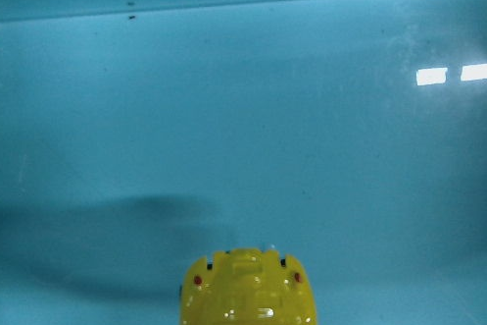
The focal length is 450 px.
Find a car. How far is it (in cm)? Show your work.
Location: (249, 319)
Endpoints: (179, 316), (316, 316)
Size in the image = 316 - 179 = 137 px
Physical size ~ 4.2 cm
Depth = focal length * physical size / size in the image = 450 * 4.2 / 137 = 13.8 cm
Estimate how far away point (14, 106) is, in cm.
19.2
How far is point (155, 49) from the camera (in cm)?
18.7
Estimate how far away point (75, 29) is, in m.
0.185
